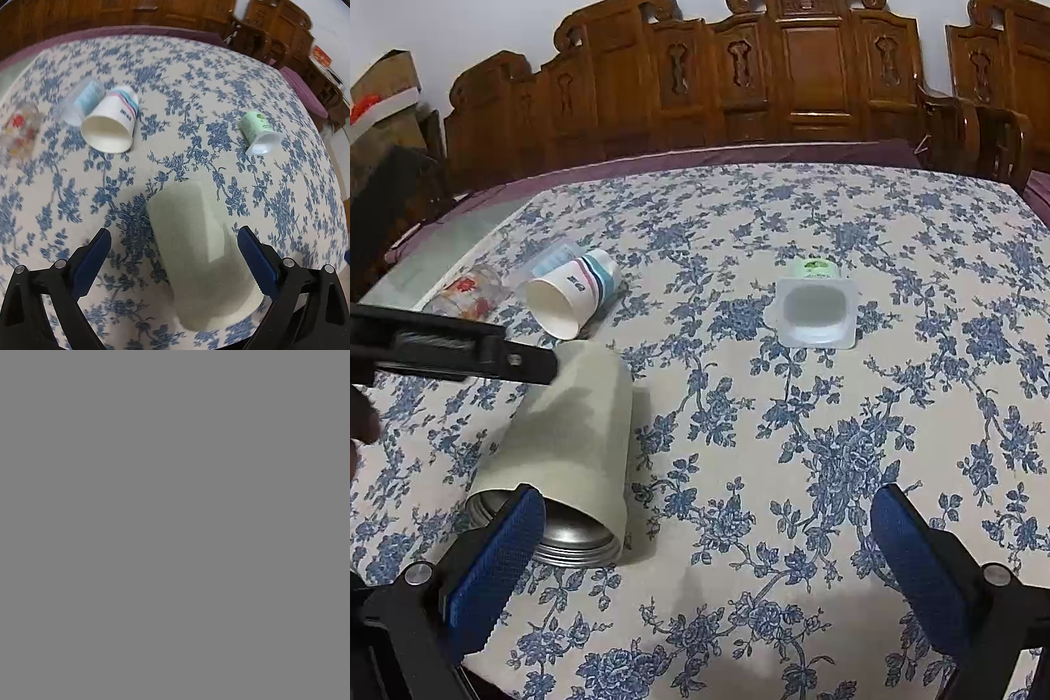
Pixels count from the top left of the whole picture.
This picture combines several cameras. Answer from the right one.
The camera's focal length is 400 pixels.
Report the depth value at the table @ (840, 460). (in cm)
Roughly 24 cm from the viewpoint.
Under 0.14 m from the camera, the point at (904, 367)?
No
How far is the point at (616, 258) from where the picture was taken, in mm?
The point at (616, 258) sits about 492 mm away.
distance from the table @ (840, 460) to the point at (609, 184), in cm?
Just about 72 cm.
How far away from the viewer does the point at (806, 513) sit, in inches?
It's 9 in away.
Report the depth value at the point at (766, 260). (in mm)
About 429 mm from the camera.
